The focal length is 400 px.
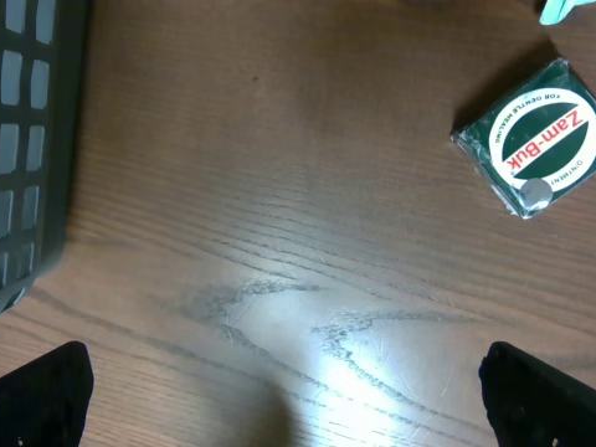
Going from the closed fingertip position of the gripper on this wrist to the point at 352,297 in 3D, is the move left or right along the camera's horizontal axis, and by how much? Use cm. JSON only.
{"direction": "right", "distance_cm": 4.1}

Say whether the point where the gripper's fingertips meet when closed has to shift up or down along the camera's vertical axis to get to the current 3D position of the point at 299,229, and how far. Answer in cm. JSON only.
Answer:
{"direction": "up", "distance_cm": 3.0}

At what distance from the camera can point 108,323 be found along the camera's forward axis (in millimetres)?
305

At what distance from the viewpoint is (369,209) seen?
26.3cm

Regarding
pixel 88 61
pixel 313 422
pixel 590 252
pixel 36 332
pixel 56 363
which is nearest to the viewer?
pixel 56 363

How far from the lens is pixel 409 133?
0.252 meters

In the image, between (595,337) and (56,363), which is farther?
(595,337)

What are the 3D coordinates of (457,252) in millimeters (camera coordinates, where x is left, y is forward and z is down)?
(-101, 261, 19)

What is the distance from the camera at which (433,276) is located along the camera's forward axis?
0.265 metres

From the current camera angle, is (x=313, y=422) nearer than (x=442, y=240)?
No

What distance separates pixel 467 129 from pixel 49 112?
245mm

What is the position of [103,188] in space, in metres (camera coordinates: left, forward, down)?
(0.141, 0.286, -0.026)

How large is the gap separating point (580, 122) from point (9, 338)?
1.402 ft

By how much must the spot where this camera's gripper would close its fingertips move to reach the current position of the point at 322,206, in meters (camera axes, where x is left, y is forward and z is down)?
(-0.020, 0.172, -0.045)

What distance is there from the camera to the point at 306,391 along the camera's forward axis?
29.2 cm

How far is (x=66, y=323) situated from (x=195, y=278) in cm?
11.8

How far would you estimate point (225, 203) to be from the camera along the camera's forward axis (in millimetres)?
276

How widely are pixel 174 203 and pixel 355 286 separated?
0.453 feet

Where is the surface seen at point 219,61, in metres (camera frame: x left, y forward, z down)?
(0.052, 0.260, -0.105)

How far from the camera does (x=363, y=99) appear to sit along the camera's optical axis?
0.252 metres

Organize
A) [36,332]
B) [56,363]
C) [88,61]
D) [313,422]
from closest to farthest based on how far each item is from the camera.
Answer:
1. [56,363]
2. [88,61]
3. [313,422]
4. [36,332]

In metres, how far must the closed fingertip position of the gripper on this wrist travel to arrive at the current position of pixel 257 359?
0.209

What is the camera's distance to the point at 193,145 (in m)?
0.272

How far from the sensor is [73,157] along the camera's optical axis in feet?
0.935

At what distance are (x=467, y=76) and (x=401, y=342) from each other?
174 mm

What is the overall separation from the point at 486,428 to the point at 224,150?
0.853ft

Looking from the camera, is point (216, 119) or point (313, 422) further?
point (313, 422)
